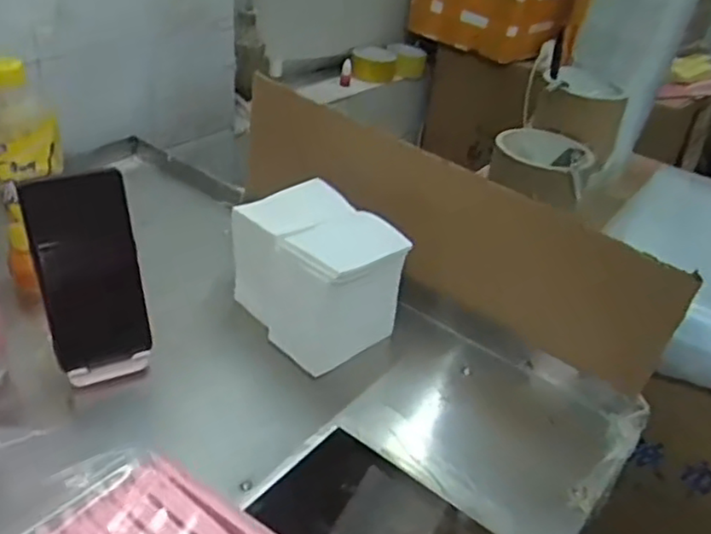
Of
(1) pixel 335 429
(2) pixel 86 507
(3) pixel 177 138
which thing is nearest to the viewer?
(2) pixel 86 507

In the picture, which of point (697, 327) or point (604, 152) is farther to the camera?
point (604, 152)

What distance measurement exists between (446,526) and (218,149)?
68.1 centimetres

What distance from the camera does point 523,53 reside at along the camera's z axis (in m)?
1.275

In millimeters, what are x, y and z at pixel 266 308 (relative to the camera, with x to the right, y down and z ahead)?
(-83, 38, 619)

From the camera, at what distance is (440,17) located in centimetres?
130.7

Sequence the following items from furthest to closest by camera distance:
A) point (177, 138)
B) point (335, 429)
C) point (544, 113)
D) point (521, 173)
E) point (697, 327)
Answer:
point (177, 138), point (544, 113), point (521, 173), point (697, 327), point (335, 429)

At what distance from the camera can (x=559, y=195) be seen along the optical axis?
2.116 feet

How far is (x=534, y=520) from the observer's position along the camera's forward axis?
49.8cm

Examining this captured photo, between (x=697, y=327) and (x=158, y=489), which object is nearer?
(x=158, y=489)

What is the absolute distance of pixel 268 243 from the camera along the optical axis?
0.584m

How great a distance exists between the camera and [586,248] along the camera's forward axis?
0.554 metres

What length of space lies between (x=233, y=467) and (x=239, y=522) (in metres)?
0.127

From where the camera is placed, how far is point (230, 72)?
982mm

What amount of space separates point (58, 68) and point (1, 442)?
50.8cm

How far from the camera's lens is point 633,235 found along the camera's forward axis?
1.021m

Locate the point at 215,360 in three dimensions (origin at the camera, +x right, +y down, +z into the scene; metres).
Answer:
(-0.128, 0.085, 0.606)

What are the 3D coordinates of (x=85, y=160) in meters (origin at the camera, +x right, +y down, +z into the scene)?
(-0.346, -0.136, 0.855)

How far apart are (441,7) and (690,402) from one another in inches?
36.35

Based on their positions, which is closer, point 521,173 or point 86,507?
point 86,507

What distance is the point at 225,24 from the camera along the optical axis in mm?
933

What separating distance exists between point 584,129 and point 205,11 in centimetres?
52.3

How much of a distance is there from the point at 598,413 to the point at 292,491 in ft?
0.961
